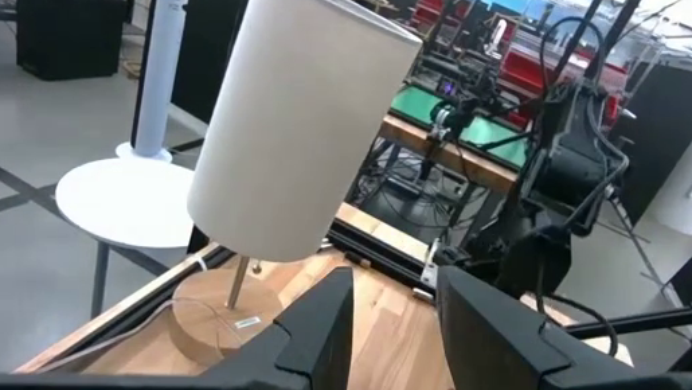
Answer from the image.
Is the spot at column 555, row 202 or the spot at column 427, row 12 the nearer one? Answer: the spot at column 555, row 202
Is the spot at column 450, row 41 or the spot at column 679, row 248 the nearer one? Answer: the spot at column 450, row 41
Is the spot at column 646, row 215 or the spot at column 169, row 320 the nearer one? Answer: the spot at column 169, row 320
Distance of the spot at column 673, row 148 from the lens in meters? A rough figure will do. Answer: around 3.9 metres
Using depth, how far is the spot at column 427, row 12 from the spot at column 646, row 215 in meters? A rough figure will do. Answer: around 3.1 metres
